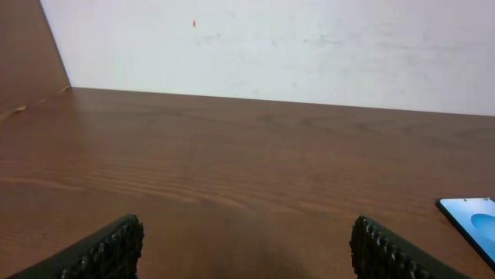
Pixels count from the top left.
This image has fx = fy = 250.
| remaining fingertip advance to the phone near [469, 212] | 17 cm |
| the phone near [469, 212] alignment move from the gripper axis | Right: 27 cm / down: 14 cm |
